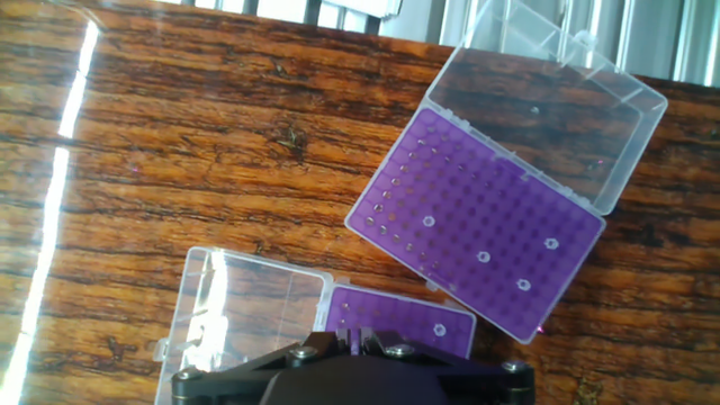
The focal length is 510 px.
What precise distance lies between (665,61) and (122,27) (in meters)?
0.351

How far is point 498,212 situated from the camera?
282 mm

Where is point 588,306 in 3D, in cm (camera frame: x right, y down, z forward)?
(14.4, 6.9, 32.6)

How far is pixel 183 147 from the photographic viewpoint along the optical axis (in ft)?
1.061

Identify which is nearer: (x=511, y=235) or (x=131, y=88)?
(x=511, y=235)

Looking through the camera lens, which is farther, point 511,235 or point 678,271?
point 678,271

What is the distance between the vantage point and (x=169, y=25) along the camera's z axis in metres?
0.325

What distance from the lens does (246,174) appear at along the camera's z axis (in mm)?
324

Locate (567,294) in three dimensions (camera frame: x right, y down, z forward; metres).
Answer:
(0.130, 0.062, 0.326)

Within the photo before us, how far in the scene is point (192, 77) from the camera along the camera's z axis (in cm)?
32.5

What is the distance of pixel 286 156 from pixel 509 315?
0.165 metres

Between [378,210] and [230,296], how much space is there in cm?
11.5

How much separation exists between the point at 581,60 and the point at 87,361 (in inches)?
14.36

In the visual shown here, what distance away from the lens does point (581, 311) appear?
0.326 meters

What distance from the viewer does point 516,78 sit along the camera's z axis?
0.328 m

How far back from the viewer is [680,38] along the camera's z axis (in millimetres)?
334

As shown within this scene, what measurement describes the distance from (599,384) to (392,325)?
15.1cm

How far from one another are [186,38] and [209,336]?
0.621 feet

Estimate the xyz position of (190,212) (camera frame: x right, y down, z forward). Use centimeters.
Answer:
(-11.0, 0.9, 32.3)

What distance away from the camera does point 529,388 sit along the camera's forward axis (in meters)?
0.119

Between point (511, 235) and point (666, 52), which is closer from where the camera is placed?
point (511, 235)
